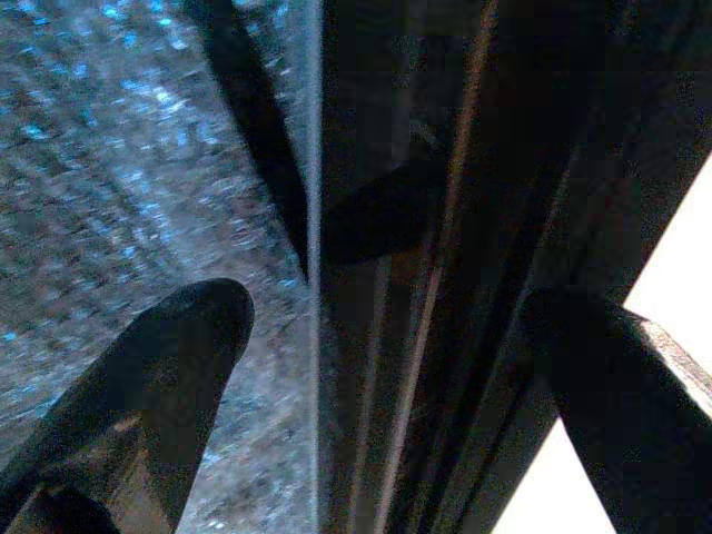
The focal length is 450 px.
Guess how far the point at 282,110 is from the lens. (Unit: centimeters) 9.6 cm.
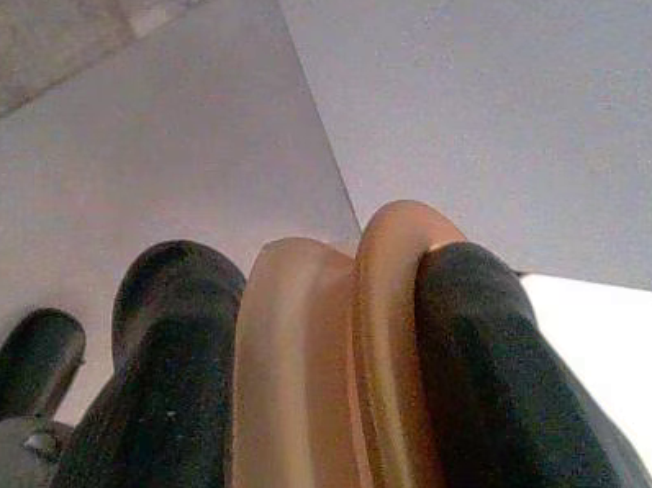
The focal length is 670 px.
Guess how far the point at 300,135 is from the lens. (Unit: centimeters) 65.2 cm.
